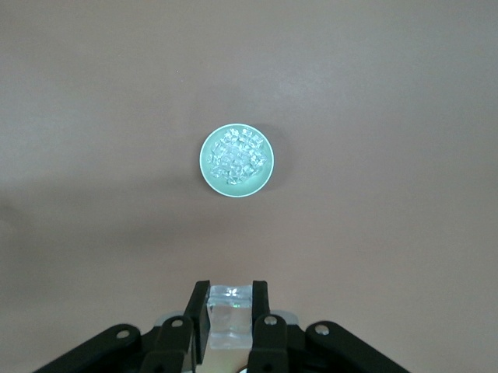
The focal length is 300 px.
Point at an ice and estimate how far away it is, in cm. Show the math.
Position in the image: (237, 158)
Edge pixels: (217, 177), (258, 134)
Apparent size = sqrt((258 - 217)**2 + (177 - 134)**2) = 59 px
True size ~ 11.3 cm
Distance from the camera = focal length * true size / apparent size = 300 * 11.3 / 59 = 57.5 cm
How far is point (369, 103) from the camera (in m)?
0.574
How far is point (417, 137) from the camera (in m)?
0.587
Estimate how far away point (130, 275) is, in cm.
64.8
